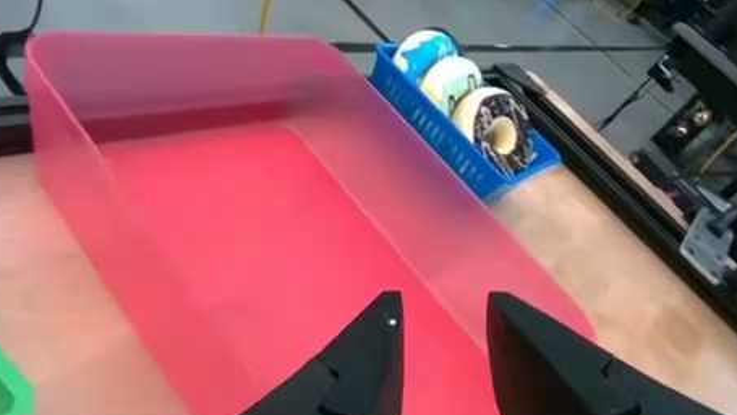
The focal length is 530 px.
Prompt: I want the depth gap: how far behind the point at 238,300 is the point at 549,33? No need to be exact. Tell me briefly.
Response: Roughly 4.4 meters.

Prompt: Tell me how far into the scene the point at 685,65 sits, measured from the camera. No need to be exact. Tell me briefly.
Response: Depth: 0.9 meters.

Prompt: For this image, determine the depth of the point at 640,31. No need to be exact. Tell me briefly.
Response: About 5.2 meters from the camera.

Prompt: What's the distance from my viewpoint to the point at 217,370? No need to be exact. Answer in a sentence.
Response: The depth is 0.2 meters.

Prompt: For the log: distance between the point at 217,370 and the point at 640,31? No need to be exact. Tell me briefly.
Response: Just about 6.1 meters.

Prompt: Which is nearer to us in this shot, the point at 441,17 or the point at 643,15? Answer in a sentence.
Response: The point at 441,17 is in front.

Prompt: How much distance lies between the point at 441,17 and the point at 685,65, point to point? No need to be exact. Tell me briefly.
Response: Looks like 2.7 meters.

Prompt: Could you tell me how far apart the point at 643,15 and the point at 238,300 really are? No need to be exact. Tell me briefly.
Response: About 5.8 meters apart.

